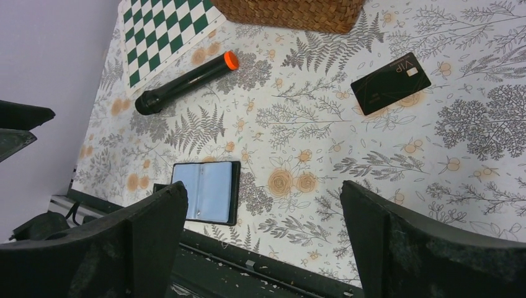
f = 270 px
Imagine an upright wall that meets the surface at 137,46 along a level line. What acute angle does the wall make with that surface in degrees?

90 deg

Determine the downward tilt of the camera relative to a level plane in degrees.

57 deg

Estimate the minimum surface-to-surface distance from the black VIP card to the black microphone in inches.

8.0 in

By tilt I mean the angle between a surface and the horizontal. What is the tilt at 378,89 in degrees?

0 deg

